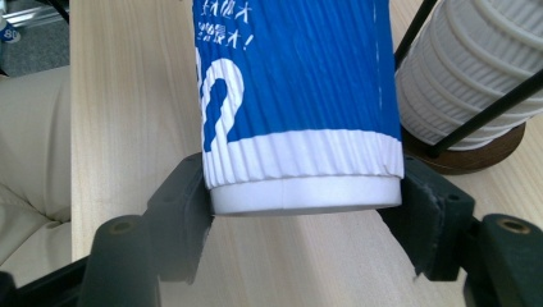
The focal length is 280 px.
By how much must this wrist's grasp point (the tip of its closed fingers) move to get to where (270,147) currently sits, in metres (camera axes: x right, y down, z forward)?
(-0.009, -0.008, -0.049)

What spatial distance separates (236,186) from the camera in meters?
0.07

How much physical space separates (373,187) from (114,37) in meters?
0.27

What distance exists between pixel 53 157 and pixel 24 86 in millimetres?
97

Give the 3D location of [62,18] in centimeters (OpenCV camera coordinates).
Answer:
(-92.6, -59.8, 122.5)

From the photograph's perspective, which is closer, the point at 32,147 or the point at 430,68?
the point at 430,68

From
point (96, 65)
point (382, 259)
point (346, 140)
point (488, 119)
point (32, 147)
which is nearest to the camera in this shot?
point (346, 140)

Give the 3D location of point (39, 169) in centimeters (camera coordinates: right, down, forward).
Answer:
(-25.9, 1.8, 30.8)

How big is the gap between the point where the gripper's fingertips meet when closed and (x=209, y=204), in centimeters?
4.0

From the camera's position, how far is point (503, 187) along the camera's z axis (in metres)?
0.19

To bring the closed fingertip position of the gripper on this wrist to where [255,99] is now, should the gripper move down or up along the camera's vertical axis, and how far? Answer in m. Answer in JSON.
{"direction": "up", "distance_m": 0.019}

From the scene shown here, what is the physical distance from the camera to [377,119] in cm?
6.8

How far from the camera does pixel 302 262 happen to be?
17.6 cm

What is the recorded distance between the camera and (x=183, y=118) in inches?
8.46

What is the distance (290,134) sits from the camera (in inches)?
2.47

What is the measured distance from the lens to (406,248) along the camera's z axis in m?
0.08

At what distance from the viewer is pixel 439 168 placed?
185 millimetres

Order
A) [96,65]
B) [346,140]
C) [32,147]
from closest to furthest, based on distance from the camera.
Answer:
[346,140], [96,65], [32,147]

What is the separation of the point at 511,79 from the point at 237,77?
12.8 centimetres

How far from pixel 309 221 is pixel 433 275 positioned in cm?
11.4

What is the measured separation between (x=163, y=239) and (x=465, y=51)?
0.485ft

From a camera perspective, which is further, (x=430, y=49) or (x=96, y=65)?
(x=96, y=65)

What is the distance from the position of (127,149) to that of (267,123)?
0.18 metres

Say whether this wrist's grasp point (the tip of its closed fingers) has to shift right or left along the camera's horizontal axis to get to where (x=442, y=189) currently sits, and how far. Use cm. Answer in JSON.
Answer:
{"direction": "right", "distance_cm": 3.6}

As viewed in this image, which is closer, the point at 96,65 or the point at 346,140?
the point at 346,140

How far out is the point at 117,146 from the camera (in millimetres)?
208

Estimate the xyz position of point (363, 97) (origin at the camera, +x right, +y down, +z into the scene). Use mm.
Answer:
(22, -13, 66)
